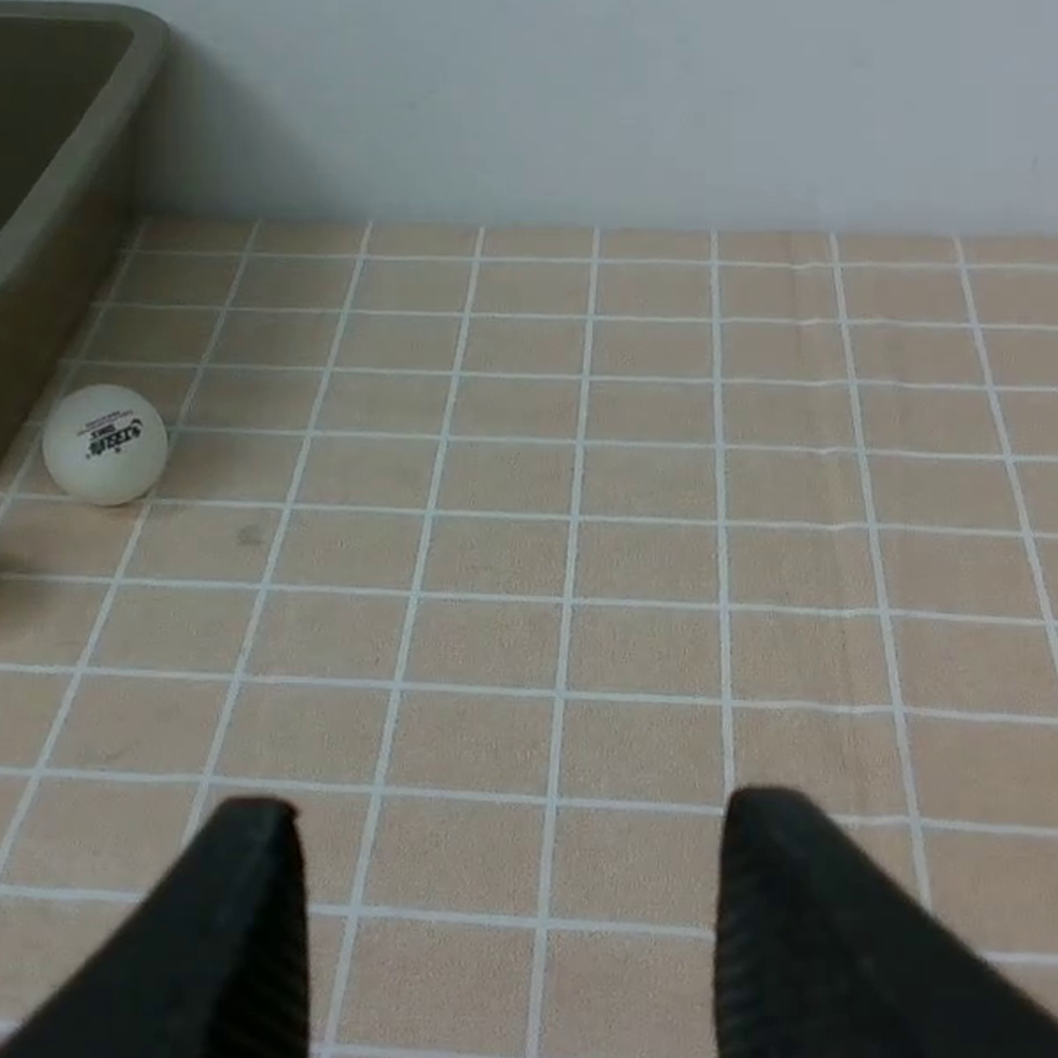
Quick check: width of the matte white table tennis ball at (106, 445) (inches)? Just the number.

1.6

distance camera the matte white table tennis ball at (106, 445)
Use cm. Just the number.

51.1

